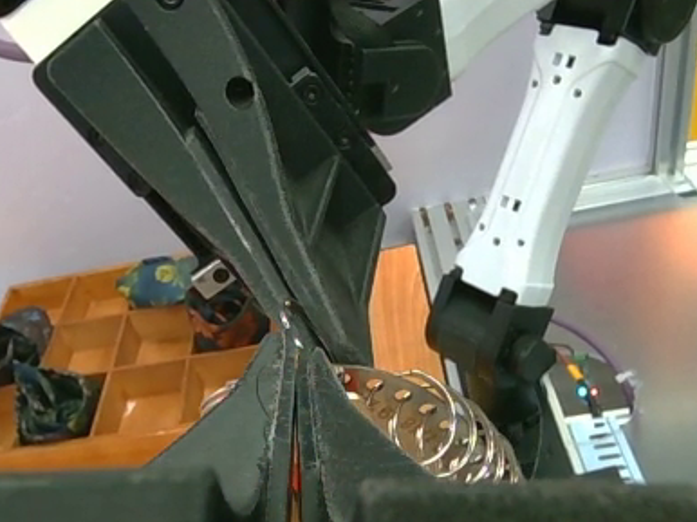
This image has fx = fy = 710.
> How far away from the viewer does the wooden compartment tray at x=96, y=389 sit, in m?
0.679 m.
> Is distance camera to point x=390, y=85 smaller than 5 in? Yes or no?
No.
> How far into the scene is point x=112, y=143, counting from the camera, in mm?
195 mm.
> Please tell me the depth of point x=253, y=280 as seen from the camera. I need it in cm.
17.7 cm.
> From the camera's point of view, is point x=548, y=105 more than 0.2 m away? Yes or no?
Yes.
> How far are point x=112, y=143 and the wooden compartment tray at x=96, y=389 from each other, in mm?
542 mm.
